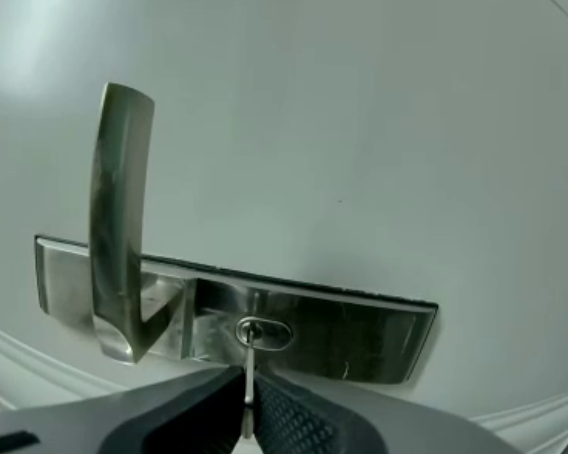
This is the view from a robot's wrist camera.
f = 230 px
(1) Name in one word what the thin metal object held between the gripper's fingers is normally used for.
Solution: Unlocking
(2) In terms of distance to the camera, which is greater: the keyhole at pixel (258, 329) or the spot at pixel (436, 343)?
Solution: spot at pixel (436, 343)
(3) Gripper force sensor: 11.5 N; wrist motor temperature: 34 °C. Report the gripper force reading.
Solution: 11.5 N
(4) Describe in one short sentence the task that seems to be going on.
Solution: The gripper is inserting or turning a key in a lock.
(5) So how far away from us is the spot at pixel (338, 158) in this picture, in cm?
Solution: 14.7
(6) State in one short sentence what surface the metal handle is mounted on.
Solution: It is mounted on a smooth, pale door.
